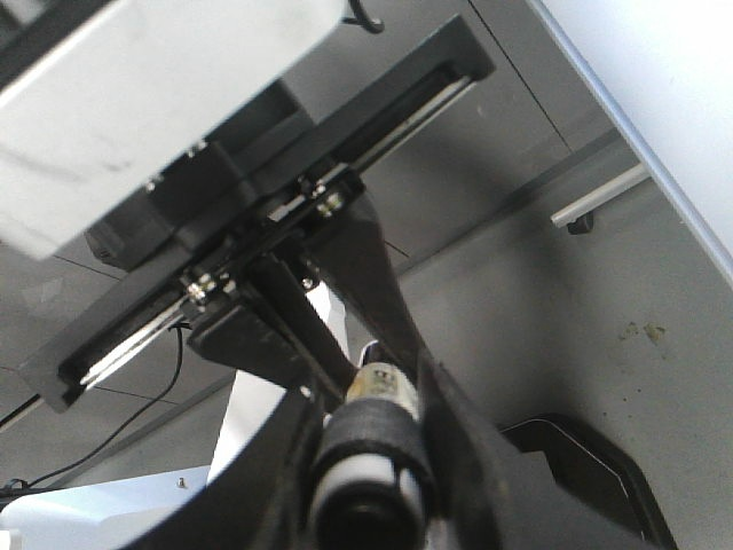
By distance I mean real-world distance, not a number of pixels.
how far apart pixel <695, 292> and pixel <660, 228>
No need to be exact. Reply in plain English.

Approximately 13 cm.

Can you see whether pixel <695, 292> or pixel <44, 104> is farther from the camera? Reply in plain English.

Pixel <695, 292> lies farther out.

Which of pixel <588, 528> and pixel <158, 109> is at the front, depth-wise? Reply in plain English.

Pixel <588, 528> is the nearer one.

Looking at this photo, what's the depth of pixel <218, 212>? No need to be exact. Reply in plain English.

Maybe 13 cm.

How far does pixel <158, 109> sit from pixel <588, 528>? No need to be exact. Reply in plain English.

Just about 8 cm.

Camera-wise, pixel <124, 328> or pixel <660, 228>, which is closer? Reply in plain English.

Pixel <124, 328>.

